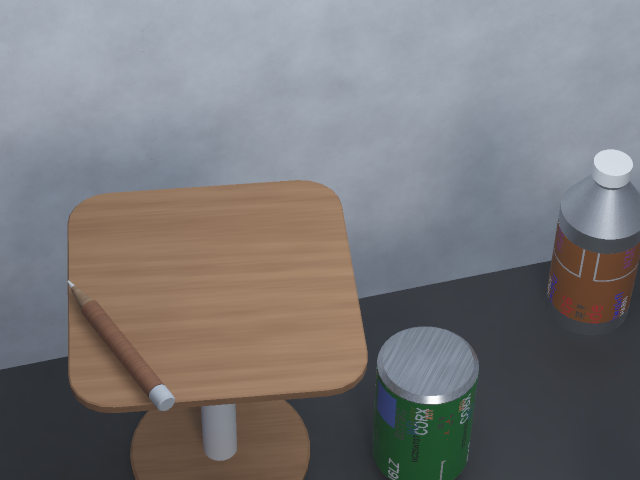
Estimate the distance from the camera to the marker at 124,351. (in m) A rough figure will do. Tell me briefly.
Somewhere near 1.1 m.

what is distance between the bottle at 596,249 and the marker at 124,351
(in m) A rough figure will do. Answer in a sentence.
That's roughly 0.4 m.

Between the point at 118,185 and the point at 616,238, which is further from where the shot was taken? Answer in a sentence.
It would be the point at 118,185.

Camera-to-can at 424,404 range in m? A rough figure will do. Tell me briefly.
1.2 m, roughly.

Does the point at 362,264 or the bottle at 596,249 sit farther from the camera? Tell me briefly.
The point at 362,264, I'd say.

